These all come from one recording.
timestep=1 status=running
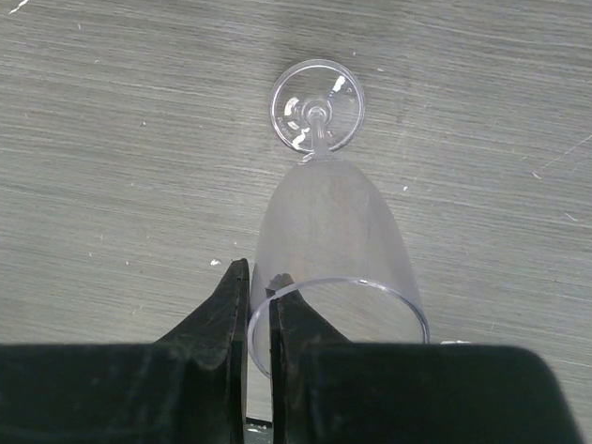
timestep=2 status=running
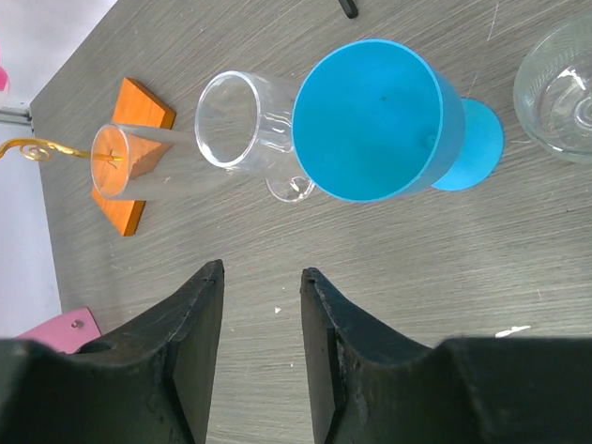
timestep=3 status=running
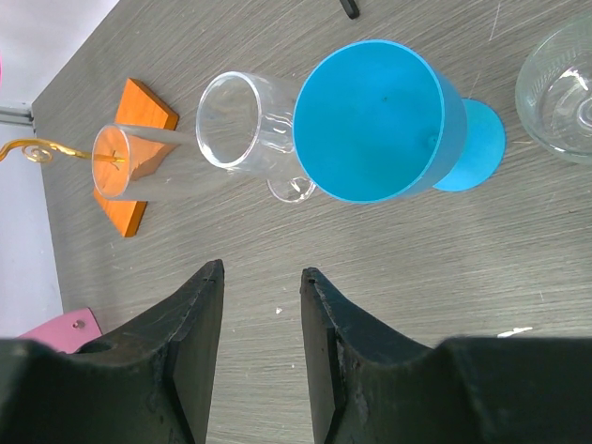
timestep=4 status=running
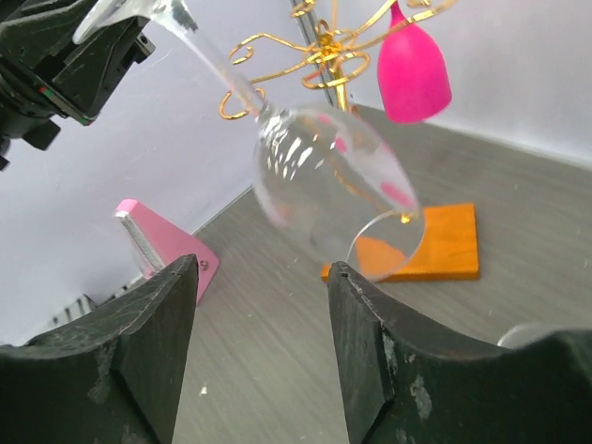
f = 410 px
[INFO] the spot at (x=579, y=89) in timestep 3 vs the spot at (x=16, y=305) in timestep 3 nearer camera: spot at (x=579, y=89) in timestep 3
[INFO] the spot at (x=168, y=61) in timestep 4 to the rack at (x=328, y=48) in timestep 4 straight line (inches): 17.6
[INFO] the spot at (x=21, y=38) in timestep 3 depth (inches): 26.6
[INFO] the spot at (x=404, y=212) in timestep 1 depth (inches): 13.1
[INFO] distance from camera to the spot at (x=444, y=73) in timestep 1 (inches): 11.3
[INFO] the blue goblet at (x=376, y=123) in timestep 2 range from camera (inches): 11.0
